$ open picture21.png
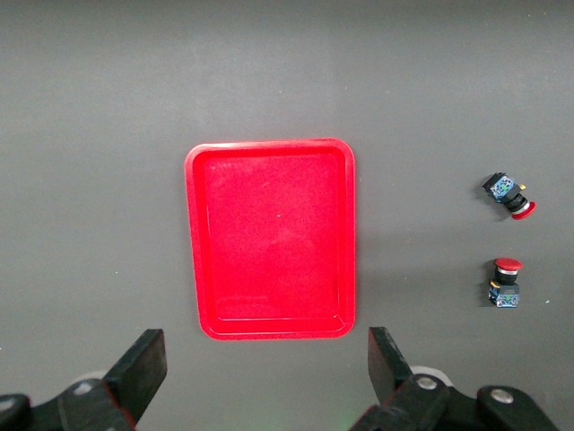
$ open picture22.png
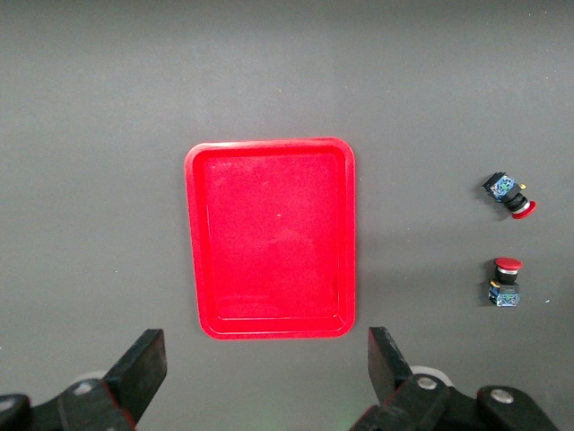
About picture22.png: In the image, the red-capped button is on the right.
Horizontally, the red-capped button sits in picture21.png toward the right.
